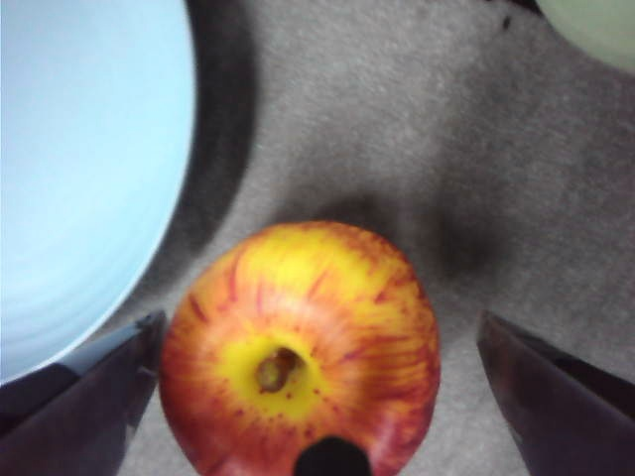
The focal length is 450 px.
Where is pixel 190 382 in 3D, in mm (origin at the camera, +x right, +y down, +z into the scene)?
(-29, 32, 98)

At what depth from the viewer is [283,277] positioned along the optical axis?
0.096 m

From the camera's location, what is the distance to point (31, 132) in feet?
0.551

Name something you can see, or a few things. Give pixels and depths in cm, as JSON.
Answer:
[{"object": "apple", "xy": [303, 347], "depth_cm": 9.6}, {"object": "blue plate", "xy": [79, 169], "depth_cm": 16.6}]

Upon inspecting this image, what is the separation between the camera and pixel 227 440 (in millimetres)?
95

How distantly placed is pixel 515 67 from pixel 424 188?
49mm

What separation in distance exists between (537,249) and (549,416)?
3.17 inches

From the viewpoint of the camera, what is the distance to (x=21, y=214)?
17.1 cm

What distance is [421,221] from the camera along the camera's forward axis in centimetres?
15.5

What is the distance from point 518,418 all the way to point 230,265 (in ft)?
0.229

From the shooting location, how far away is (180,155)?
14.1cm

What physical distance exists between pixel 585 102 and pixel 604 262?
5.3cm

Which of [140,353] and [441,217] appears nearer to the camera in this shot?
[140,353]

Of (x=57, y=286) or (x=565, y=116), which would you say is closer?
(x=565, y=116)

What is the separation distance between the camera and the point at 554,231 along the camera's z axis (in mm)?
150

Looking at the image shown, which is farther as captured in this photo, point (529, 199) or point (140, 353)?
point (529, 199)

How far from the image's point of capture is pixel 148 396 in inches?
3.69

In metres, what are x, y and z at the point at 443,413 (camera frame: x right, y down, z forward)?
(0.041, 0.061, 0.156)
